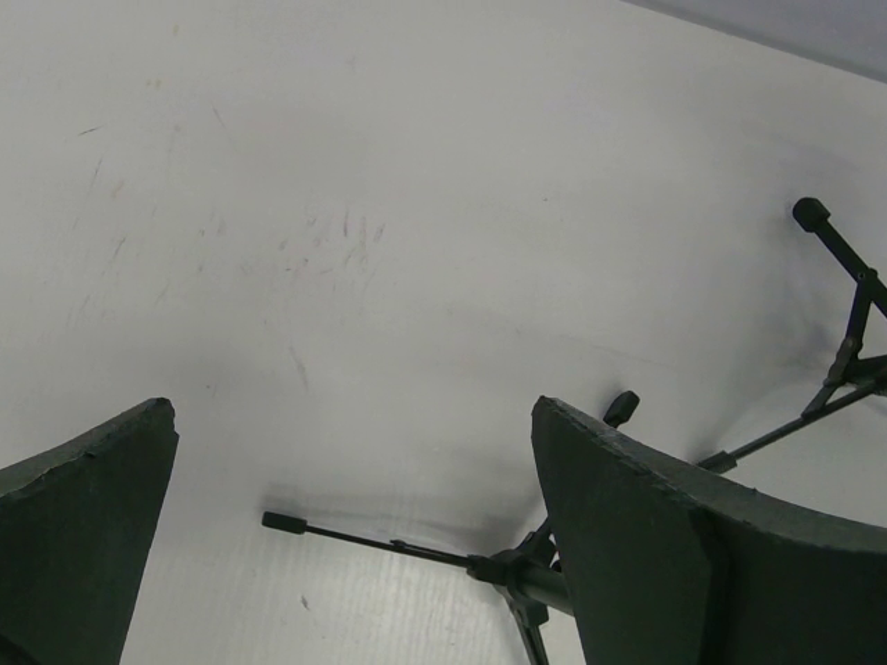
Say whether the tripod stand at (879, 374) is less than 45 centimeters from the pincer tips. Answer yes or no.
yes

